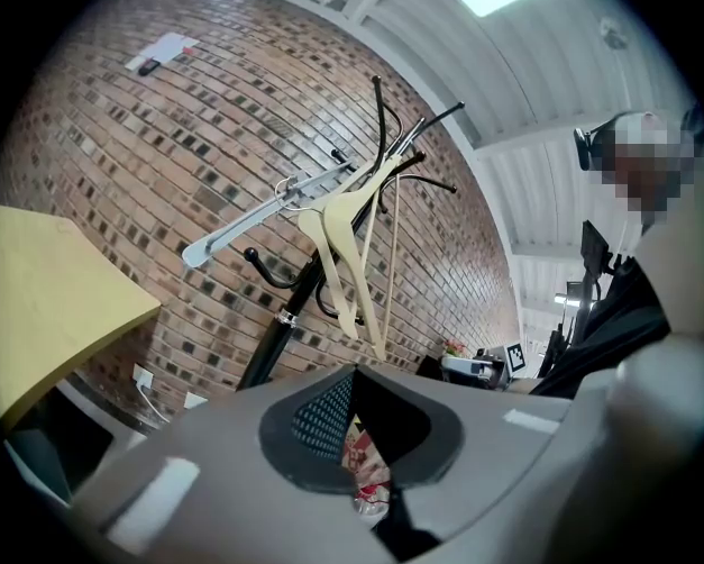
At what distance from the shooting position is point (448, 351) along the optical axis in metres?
1.090

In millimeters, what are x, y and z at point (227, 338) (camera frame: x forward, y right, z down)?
(507, -441, 201)

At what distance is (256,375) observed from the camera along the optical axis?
0.306 m

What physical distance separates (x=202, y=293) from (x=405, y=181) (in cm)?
99.7

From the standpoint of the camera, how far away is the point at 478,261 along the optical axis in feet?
4.038

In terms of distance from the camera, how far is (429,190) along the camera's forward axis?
0.856 meters

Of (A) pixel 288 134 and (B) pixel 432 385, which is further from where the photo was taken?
(A) pixel 288 134

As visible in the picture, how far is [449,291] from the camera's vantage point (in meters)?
1.059

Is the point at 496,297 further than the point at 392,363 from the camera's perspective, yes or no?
Yes

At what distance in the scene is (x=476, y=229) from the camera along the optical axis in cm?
116.2

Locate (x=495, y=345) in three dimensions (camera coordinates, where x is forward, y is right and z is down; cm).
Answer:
(189.0, 202.8, 90.4)

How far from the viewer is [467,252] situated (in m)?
1.119

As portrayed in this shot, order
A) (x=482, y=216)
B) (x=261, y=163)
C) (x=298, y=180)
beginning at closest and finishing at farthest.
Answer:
1. (x=298, y=180)
2. (x=261, y=163)
3. (x=482, y=216)

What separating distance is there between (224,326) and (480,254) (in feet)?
5.705

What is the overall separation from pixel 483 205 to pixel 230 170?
1767mm

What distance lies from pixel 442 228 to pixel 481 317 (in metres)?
1.083

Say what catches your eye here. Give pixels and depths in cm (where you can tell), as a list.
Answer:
- grey hanger [236,227]
- wooden hanger [340,221]
- rack [275,330]: 31.8 cm

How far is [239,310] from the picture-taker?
0.519 m
